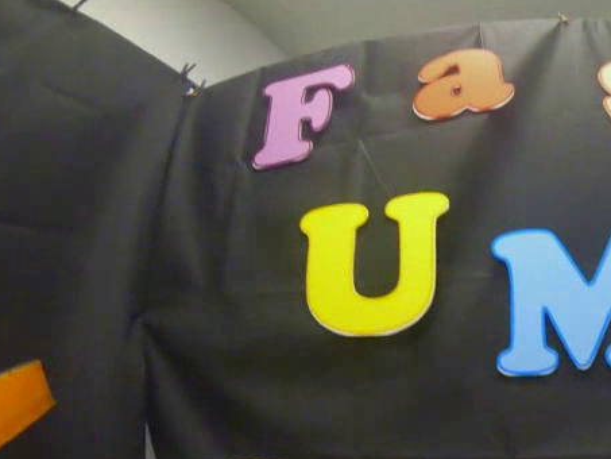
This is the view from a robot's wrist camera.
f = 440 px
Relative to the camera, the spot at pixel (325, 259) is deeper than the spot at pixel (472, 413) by 10 inches.
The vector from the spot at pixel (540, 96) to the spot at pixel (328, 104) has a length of 20 inches.
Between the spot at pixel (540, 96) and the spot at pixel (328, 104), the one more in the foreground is the spot at pixel (540, 96).
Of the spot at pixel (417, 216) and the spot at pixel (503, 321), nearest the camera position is the spot at pixel (503, 321).
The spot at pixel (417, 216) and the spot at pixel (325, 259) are 9 inches apart.
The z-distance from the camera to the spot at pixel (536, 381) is 26 inches.
